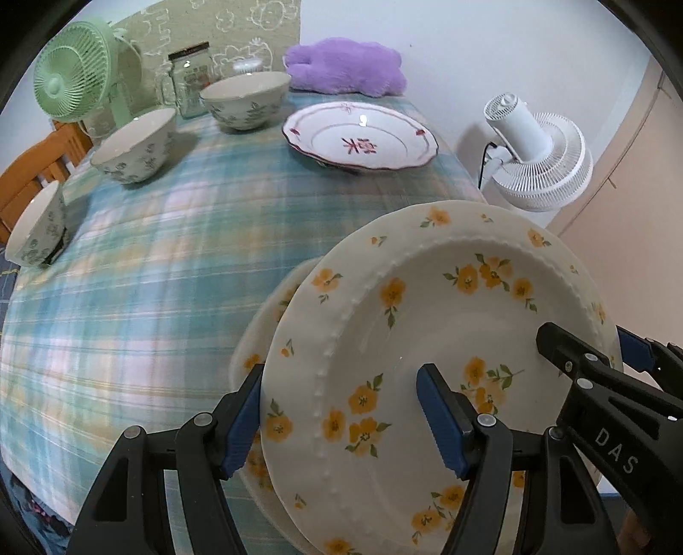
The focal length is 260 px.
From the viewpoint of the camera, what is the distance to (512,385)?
4.90 inches

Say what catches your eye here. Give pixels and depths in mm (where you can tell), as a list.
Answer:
- green fan [75, 81]
- glossy cream yellow-flowered plate [431, 342]: 131 mm
- desk [171, 256]: 193 mm
- scalloped red-patterned plate [361, 137]: 288 mm
- fuzzy purple cushion [346, 66]
- glass jar [192, 81]

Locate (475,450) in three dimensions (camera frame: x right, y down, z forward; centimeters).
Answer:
(4.1, 4.8, 6.5)

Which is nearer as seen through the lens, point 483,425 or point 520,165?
point 483,425

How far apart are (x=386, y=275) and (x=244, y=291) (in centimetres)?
11.5

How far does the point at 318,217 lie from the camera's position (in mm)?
223

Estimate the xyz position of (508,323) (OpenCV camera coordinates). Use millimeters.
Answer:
(96, 15, 131)

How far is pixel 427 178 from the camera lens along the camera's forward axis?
26.7 cm

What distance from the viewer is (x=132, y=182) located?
0.239 metres

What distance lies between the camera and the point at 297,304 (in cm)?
11.2

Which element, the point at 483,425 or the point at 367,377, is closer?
the point at 483,425

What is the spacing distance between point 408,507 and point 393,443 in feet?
0.127

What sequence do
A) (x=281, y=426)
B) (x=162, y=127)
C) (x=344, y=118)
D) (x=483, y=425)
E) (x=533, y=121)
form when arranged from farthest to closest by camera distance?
(x=533, y=121) > (x=344, y=118) > (x=162, y=127) > (x=281, y=426) > (x=483, y=425)

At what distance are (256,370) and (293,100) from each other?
445 mm

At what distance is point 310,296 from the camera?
11.3 cm

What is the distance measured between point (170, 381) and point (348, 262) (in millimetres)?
146

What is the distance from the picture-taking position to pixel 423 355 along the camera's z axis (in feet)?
0.422

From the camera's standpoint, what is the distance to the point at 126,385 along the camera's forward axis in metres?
0.139
